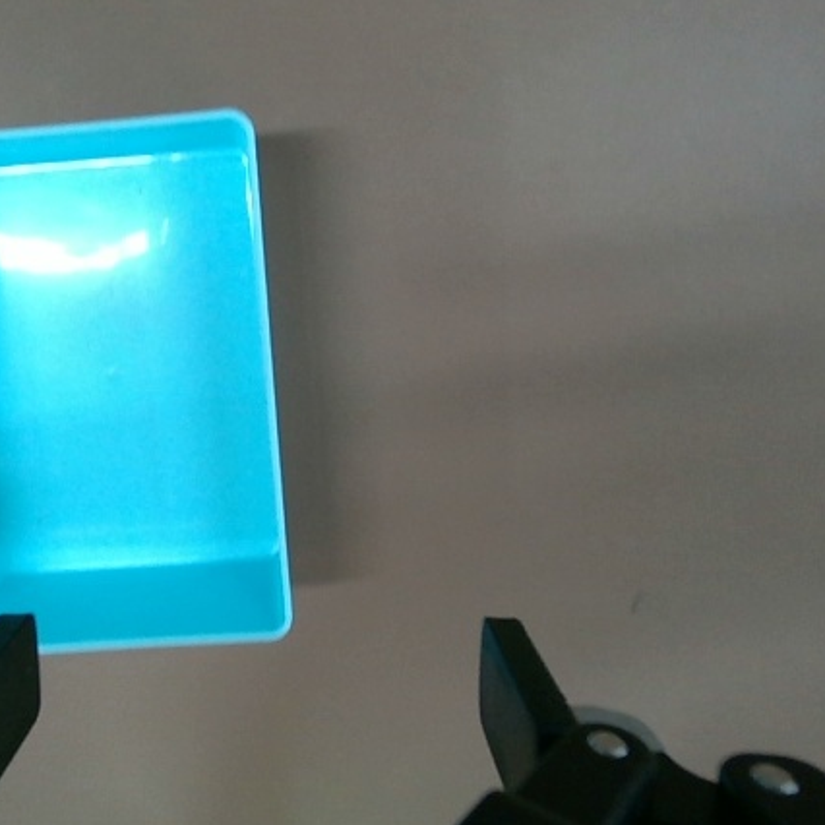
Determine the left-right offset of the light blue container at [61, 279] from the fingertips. Left by 0.165 m.
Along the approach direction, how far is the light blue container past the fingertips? Approx. 0.379 m.
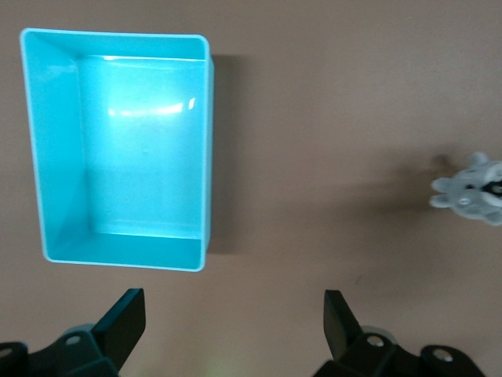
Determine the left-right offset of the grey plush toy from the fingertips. Right by 0.296 m.
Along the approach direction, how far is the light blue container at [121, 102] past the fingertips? Approx. 0.348 m.
